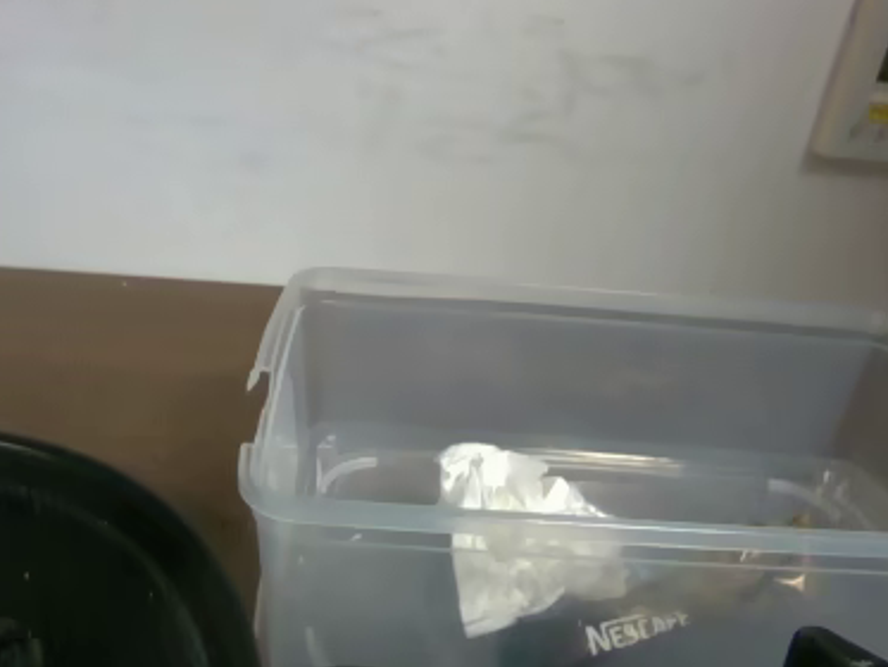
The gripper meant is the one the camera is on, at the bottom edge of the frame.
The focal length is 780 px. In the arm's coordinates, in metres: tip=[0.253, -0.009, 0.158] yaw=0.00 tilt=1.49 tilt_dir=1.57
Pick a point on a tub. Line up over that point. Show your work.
Tub: pixel (651, 332)
Going straight down, the gripper lands: below the image
Error right in the image ≈ 0.130 m
Error up in the image ≈ 0.294 m
Image right, in the arm's axes = (cos(yaw), sin(yaw)) = (cos(0.00), sin(0.00)) = (1.000, 0.000)
Image up, in the arm's axes = (-sin(yaw), cos(yaw)) = (0.000, 1.000)
Move = error right × image right + error up × image up = 0.130 × (1.000, 0.000) + 0.294 × (0.000, 1.000) = (0.130, 0.294) m
Target = tip + move = (0.253, -0.009) + (0.130, 0.294) = (0.383, 0.285) m
Distance to move = √(0.130² + 0.294²) = 0.321 m
Already lined up (within 0.02 m)? 0.321 ≥ 0.02, so no
